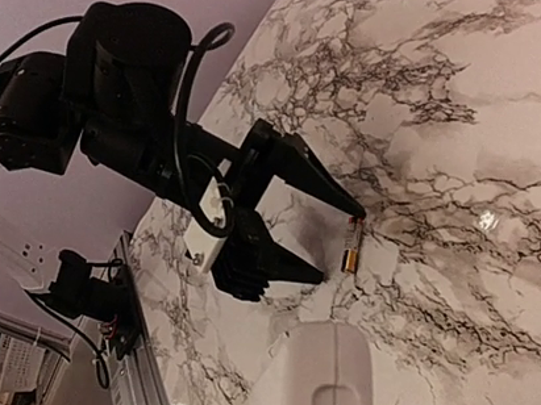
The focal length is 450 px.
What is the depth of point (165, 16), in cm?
24.2
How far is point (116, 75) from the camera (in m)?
0.230
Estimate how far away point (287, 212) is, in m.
0.428
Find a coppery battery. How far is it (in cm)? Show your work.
Location: (356, 224)
Opposite edges: (348, 273), (357, 218)
Size in the image = sqrt((357 - 348)^2 + (273 - 218)^2) = 56 px
Real size: about 4.4 cm
Distance from the camera = focal length * real size / size in the image = 450 * 4.4 / 56 = 35.4 cm
